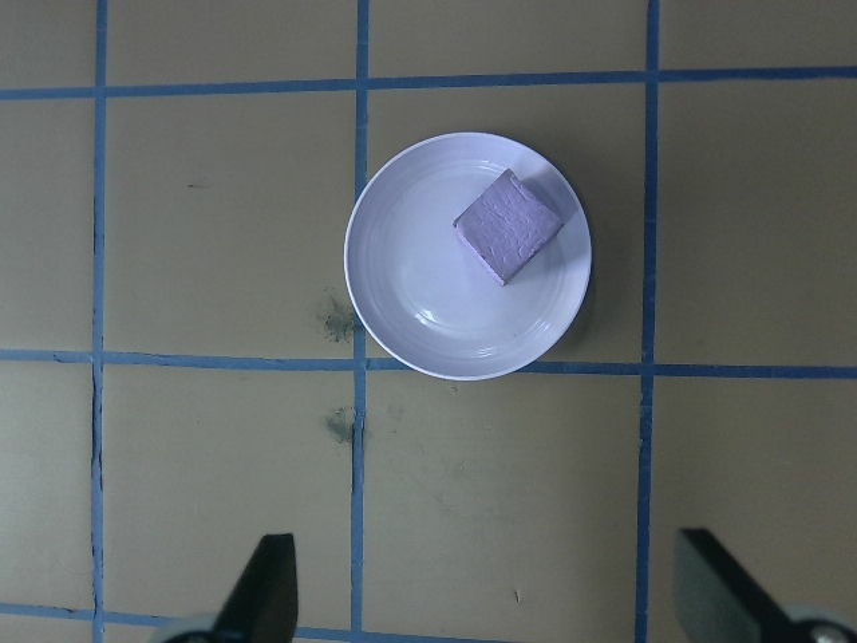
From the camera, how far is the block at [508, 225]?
I'd say 45.4 cm.

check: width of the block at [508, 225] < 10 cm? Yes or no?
Yes.

